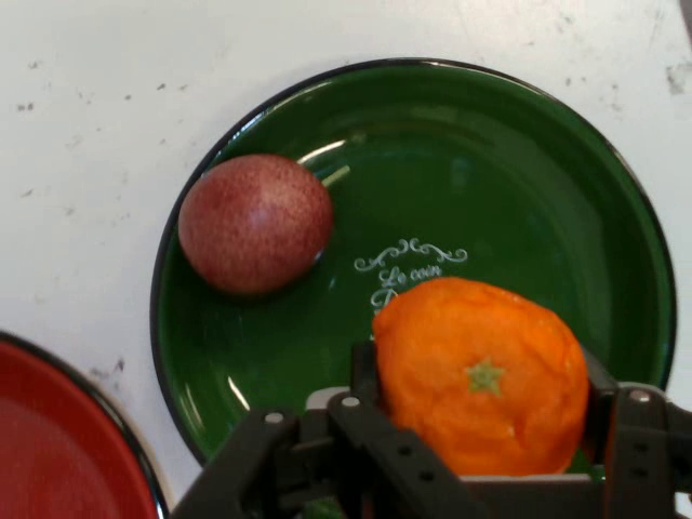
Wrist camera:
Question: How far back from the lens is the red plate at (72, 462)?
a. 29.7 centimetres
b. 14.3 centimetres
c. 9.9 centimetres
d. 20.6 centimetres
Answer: a

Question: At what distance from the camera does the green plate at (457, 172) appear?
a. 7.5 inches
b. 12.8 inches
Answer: b

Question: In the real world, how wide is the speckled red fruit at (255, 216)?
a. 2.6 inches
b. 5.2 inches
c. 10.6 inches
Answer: a

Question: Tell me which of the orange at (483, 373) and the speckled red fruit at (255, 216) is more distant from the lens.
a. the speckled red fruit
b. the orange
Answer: a

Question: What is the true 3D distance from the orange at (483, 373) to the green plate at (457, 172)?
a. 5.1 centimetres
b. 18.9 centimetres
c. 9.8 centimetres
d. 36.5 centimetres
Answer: b

